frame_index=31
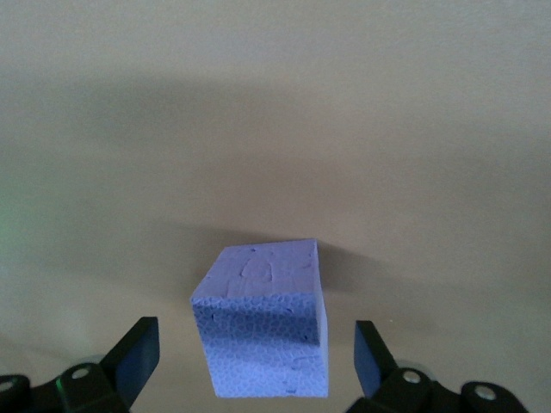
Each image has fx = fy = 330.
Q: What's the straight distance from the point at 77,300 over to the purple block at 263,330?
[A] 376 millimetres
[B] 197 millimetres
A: B
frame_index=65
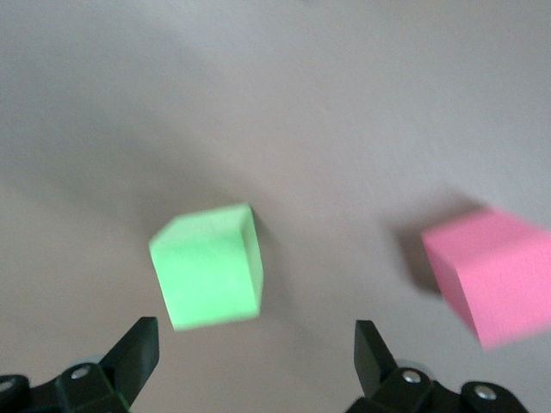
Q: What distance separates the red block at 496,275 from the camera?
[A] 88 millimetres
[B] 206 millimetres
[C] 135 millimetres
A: B
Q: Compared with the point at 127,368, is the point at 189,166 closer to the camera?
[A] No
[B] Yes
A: A
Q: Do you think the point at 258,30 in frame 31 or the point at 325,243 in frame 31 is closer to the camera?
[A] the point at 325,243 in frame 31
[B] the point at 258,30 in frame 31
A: B
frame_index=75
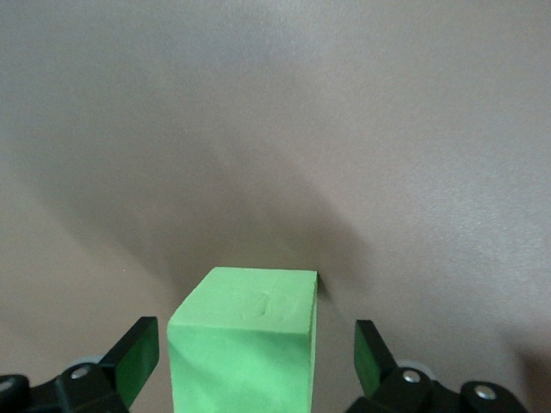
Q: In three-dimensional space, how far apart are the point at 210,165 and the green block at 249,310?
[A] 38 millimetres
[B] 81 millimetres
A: B
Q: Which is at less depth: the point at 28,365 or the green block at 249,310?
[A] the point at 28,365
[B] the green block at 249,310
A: B
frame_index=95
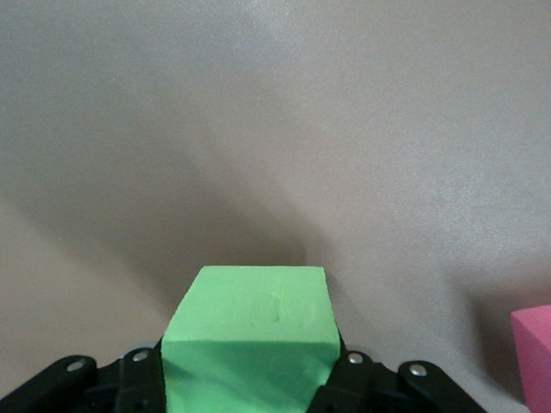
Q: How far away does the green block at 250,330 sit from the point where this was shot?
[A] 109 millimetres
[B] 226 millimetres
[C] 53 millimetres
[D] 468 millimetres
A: A
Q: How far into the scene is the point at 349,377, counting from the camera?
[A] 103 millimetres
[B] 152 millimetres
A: A
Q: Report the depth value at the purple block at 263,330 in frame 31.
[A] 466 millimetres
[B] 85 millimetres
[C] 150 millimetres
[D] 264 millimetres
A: C
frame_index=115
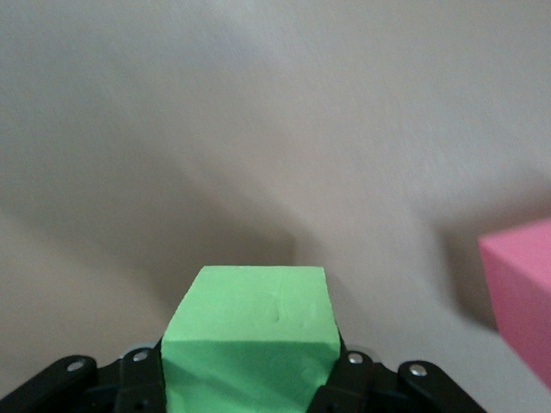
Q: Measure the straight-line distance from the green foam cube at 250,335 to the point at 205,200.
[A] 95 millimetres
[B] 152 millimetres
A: A
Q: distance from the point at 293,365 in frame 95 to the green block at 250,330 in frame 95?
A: 17 millimetres
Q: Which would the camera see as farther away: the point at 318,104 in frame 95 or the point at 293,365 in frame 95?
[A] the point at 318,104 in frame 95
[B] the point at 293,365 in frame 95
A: A
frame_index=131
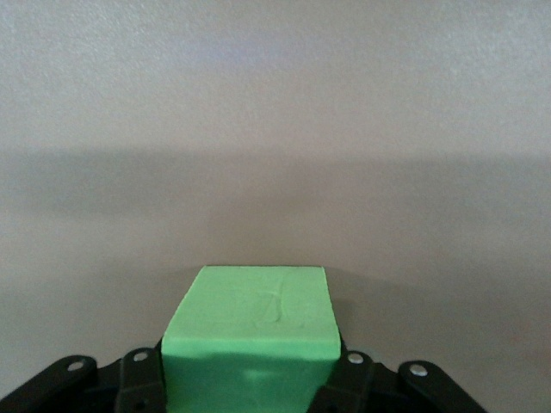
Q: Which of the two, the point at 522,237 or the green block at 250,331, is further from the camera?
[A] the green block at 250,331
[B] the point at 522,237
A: B
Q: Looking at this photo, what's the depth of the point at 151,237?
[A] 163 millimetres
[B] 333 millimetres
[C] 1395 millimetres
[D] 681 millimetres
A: A
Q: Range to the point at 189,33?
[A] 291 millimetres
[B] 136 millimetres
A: B
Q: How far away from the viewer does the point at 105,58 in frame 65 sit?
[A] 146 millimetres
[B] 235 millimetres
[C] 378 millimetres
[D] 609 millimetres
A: B
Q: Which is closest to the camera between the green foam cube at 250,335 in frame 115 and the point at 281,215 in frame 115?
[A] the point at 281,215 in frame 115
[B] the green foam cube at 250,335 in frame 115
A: B
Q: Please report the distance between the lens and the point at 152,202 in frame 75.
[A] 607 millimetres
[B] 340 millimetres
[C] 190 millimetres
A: C
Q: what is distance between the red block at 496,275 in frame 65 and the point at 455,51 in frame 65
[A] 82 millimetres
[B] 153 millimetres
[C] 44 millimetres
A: B
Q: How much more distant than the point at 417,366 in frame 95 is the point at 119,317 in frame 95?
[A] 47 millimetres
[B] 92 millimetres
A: B
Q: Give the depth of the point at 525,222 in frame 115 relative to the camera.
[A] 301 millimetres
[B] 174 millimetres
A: B
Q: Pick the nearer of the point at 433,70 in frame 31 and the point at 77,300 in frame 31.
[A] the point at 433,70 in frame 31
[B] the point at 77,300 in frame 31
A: A
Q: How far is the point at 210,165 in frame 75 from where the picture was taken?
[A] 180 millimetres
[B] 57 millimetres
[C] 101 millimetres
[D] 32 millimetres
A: A
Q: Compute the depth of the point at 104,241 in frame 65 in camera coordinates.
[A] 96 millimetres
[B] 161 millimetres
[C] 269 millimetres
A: C
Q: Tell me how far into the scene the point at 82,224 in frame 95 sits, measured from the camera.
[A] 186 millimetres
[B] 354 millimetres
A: A
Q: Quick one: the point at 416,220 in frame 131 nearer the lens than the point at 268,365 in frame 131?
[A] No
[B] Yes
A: A
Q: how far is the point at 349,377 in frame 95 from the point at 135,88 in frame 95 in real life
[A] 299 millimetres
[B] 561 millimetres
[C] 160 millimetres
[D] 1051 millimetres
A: C
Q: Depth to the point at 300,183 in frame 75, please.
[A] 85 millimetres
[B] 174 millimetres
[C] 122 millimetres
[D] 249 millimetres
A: B
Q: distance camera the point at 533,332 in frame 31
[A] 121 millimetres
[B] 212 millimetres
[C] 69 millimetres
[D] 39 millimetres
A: B
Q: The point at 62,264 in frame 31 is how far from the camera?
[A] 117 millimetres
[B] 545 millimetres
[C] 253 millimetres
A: C
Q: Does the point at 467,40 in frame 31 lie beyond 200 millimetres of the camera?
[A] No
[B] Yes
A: A
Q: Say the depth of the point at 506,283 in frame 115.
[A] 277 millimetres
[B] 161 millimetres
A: B
